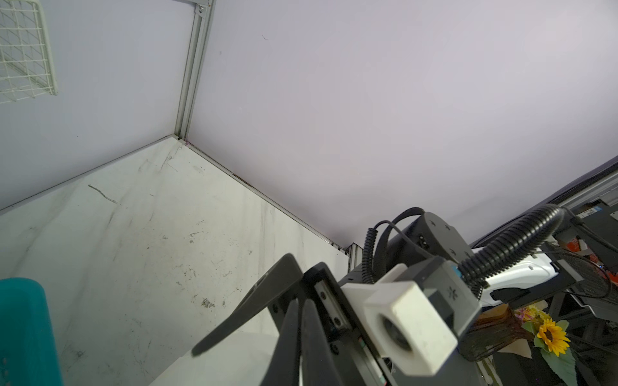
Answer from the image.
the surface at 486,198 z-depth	61.2 cm
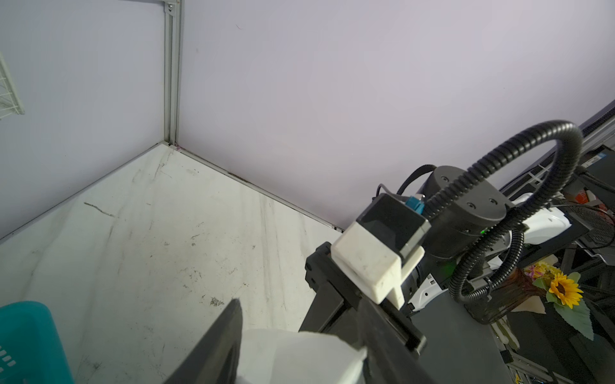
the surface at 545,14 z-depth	42.1 cm
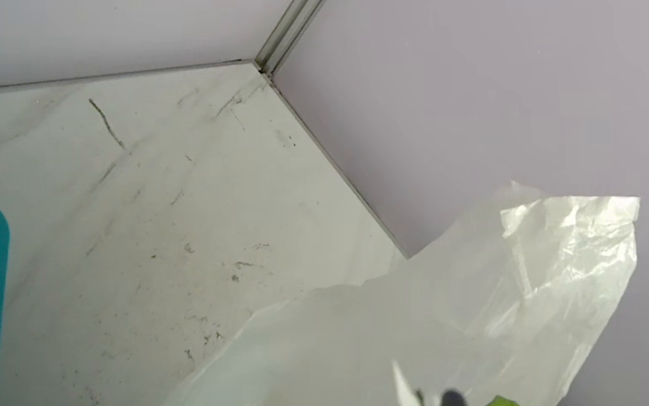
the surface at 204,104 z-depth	78.5 cm
